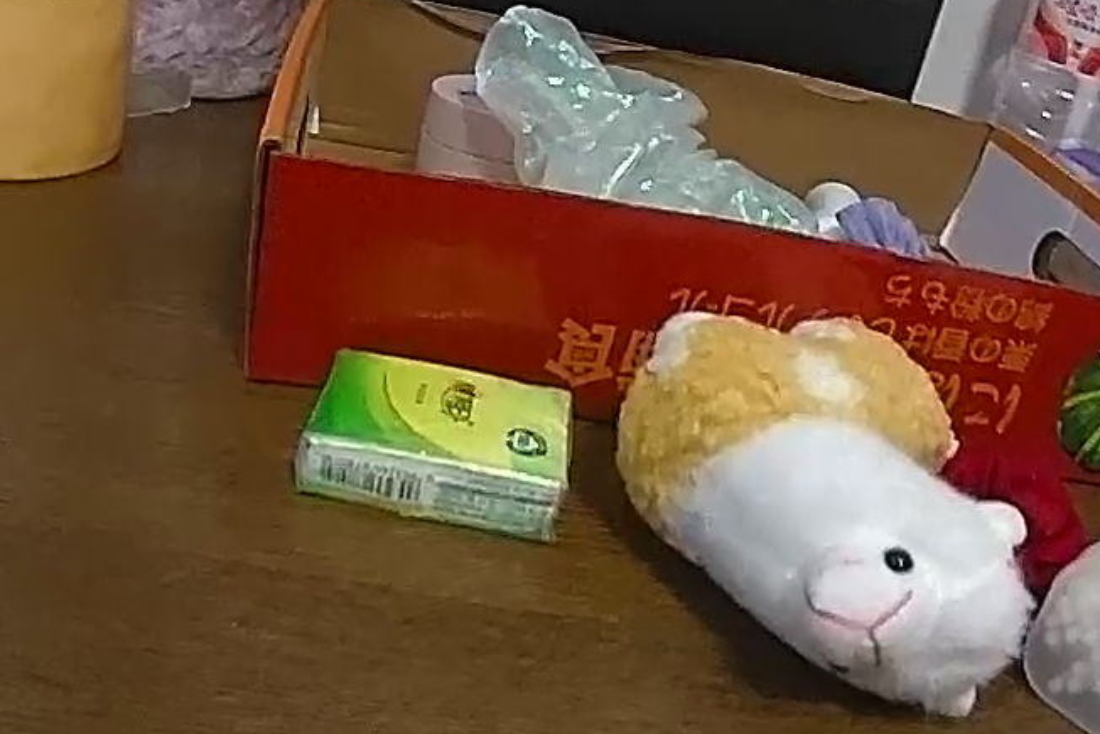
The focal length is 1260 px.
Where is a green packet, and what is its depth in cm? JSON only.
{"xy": [434, 446], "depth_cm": 31.0}
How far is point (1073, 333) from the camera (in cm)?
39.0
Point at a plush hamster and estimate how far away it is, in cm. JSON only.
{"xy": [819, 527], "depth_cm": 27.6}
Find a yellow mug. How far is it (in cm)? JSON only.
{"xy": [17, 63], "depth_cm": 41.9}
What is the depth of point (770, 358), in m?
0.31
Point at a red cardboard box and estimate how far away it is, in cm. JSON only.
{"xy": [481, 299], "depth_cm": 35.1}
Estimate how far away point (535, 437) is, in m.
0.32
